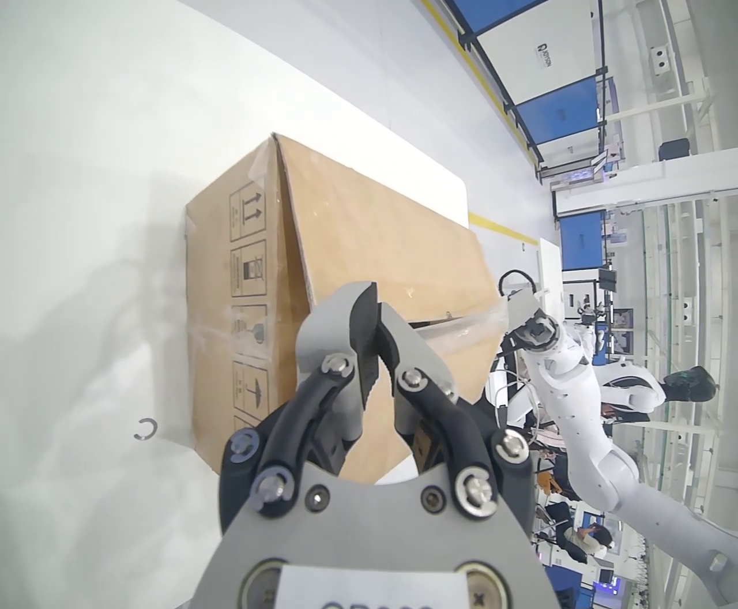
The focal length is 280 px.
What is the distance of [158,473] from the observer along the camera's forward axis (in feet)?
0.76

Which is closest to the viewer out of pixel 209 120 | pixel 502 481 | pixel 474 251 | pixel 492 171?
pixel 502 481

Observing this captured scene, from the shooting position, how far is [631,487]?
1.558 feet

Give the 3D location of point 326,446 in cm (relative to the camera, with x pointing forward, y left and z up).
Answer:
(8.4, 1.5, -4.4)

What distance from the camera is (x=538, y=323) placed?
42.1 centimetres

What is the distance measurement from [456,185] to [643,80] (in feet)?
18.28

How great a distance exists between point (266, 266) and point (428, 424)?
12.6 cm

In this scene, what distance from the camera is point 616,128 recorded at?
4.26 meters

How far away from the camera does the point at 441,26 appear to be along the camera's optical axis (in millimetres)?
2103

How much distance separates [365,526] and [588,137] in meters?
5.87

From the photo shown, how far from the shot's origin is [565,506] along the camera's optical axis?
4.13 m

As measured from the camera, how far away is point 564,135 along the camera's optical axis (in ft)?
13.40

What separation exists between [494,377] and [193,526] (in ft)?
6.34

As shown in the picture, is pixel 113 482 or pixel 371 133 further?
pixel 371 133

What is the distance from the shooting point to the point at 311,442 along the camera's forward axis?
2.95 inches

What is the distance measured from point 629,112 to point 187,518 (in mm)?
6334

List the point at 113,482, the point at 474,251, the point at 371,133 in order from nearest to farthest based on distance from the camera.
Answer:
the point at 113,482 < the point at 474,251 < the point at 371,133

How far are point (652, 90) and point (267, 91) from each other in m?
6.11

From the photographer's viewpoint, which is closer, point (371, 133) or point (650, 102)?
point (371, 133)

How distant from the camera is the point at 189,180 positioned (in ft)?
0.84

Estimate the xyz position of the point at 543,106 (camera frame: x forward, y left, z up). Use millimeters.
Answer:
(3449, -2185, 2598)

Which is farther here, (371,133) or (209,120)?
(371,133)

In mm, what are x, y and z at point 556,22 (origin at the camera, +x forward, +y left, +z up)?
(2190, -1600, 2514)
